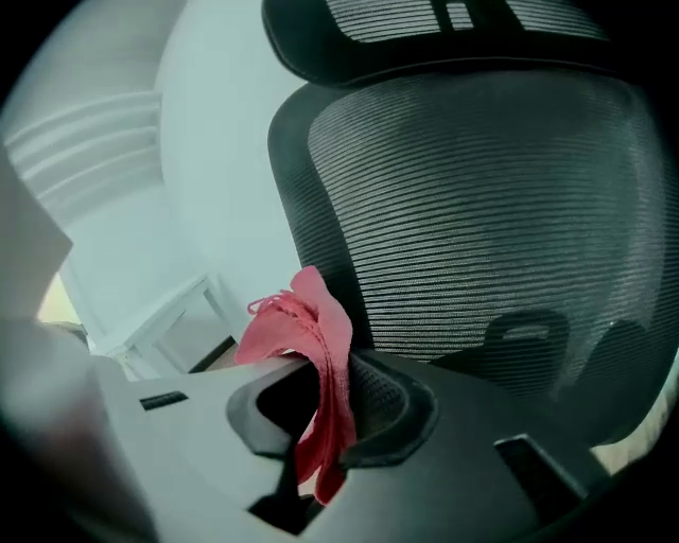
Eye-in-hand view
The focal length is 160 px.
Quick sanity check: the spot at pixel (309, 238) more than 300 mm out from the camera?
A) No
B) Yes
A
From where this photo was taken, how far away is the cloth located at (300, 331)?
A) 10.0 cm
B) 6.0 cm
A
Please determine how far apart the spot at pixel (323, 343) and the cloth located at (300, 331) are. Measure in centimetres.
1.9 cm
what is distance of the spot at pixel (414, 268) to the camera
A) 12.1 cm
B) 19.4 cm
A
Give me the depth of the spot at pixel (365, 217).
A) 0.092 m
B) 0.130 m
B
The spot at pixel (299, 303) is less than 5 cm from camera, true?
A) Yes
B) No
B
